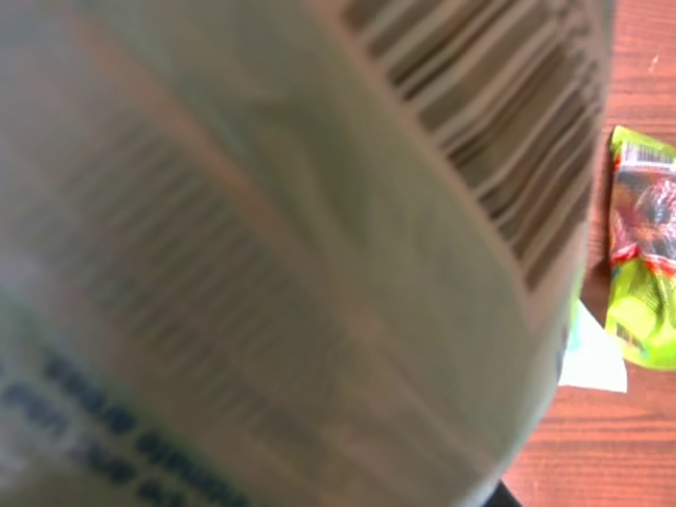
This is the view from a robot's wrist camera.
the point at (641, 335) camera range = 30.4cm
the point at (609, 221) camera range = 34.0cm
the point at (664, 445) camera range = 36.8cm
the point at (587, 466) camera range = 37.8cm
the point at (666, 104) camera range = 32.9cm
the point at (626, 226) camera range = 31.8cm
